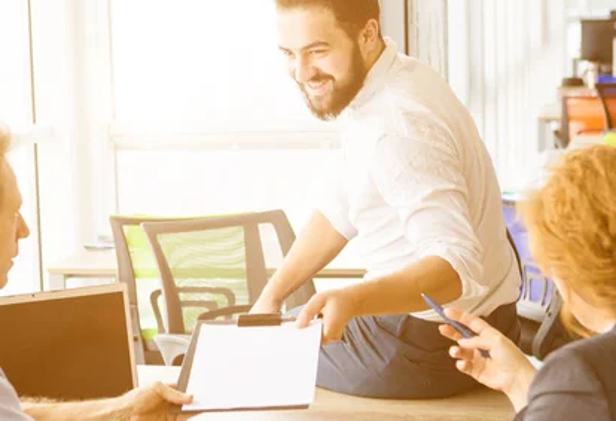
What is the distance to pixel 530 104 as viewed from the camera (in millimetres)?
12761

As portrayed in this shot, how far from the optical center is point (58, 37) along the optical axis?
6585mm

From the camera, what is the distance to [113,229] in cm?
442

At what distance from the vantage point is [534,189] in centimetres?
179

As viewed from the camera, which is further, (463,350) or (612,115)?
(612,115)

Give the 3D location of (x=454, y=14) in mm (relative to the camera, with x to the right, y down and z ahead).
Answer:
(1051, -1408, 8559)

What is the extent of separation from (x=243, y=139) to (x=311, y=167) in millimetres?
442

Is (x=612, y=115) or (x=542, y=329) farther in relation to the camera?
(x=612, y=115)

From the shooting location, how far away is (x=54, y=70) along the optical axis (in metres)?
6.58

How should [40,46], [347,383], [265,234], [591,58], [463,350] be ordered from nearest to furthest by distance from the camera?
[463,350]
[347,383]
[265,234]
[40,46]
[591,58]

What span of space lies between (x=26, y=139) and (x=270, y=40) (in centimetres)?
171

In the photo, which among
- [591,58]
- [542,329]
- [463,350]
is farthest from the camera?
[591,58]

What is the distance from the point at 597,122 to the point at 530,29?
152 inches

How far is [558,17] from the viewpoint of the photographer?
16081mm

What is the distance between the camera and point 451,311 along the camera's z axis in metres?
2.27

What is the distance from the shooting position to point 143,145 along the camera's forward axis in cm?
695

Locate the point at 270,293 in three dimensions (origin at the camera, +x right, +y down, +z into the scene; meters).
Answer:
(-0.10, 0.22, 3.09)

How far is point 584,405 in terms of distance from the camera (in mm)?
1569

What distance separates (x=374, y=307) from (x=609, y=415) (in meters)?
1.01

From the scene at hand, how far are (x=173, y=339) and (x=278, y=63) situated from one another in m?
3.21

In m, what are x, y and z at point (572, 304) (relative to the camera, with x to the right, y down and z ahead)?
(0.39, 0.14, 1.77)

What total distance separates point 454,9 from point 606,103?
1.44 metres
